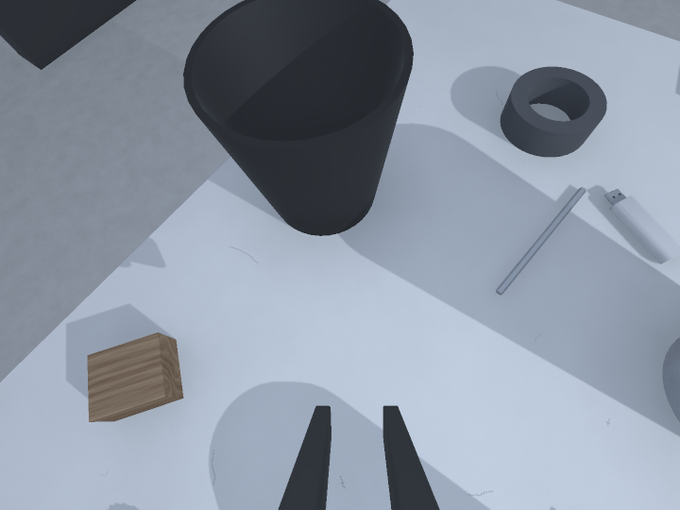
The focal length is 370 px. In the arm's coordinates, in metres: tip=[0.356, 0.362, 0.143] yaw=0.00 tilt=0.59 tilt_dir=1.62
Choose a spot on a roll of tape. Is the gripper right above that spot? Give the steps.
Roll of tape: at (557, 94)
Spot straight below the gripper: (362, 418)
Offset right in the image ≈ 0.119 m
Offset up in the image ≈ 0.173 m
Image right, in the arm's axes = (cos(yaw), sin(yaw)) = (cos(0.00), sin(0.00)) = (1.000, 0.000)
Image up, in the arm's axes = (-sin(yaw), cos(yaw)) = (0.000, 1.000)
Move = offset right · image right + offset up · image up = 0.119 · (1.000, 0.000) + 0.173 · (0.000, 1.000) = (0.119, 0.173) m
Goal = tip + move = (0.356, 0.362) + (0.119, 0.173) = (0.475, 0.535) m
Distance to move = √(0.119² + 0.173²) = 0.210 m
Lined up (within 0.02 m)? 0.210 ≥ 0.02, so no
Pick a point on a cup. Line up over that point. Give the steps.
Cup: at (304, 95)
Spot straight below the gripper: (362, 418)
Offset right in the image ≈ -0.025 m
Offset up in the image ≈ 0.150 m
Image right, in the arm's axes = (cos(yaw), sin(yaw)) = (cos(0.00), sin(0.00)) = (1.000, 0.000)
Image up, in the arm's axes = (-sin(yaw), cos(yaw)) = (0.000, 1.000)
Move = offset right · image right + offset up · image up = -0.025 · (1.000, 0.000) + 0.150 · (0.000, 1.000) = (-0.025, 0.150) m
Goal = tip + move = (0.356, 0.362) + (-0.025, 0.150) = (0.331, 0.512) m
Distance to move = √((-0.025)² + 0.150²) = 0.152 m
Lined up already (within 0.02 m)? 0.152 ≥ 0.02, so no
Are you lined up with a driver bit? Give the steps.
Driver bit: at (539, 242)
Spot straight below the gripper: (362, 418)
Offset right in the image ≈ 0.091 m
Offset up in the image ≈ 0.081 m
Image right, in the arm's axes = (cos(yaw), sin(yaw)) = (cos(0.00), sin(0.00)) = (1.000, 0.000)
Image up, in the arm's axes = (-sin(yaw), cos(yaw)) = (0.000, 1.000)
Move = offset right · image right + offset up · image up = 0.091 · (1.000, 0.000) + 0.081 · (0.000, 1.000) = (0.091, 0.081) m
Goal = tip + move = (0.356, 0.362) + (0.091, 0.081) = (0.447, 0.443) m
Distance to move = √(0.091² + 0.081²) = 0.122 m
Lined up (within 0.02 m)? 0.122 ≥ 0.02, so no
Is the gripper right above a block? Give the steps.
Block: at (133, 378)
Spot straight below the gripper: (362, 418)
Offset right in the image ≈ -0.098 m
Offset up in the image ≈ 0.016 m
Image right, in the arm's axes = (cos(yaw), sin(yaw)) = (cos(0.00), sin(0.00)) = (1.000, 0.000)
Image up, in the arm's axes = (-sin(yaw), cos(yaw)) = (0.000, 1.000)
Move = offset right · image right + offset up · image up = -0.098 · (1.000, 0.000) + 0.016 · (0.000, 1.000) = (-0.098, 0.016) m
Goal = tip + move = (0.356, 0.362) + (-0.098, 0.016) = (0.258, 0.378) m
Distance to move = √((-0.098)² + 0.016²) = 0.099 m
Lined up (within 0.02 m)? 0.099 ≥ 0.02, so no
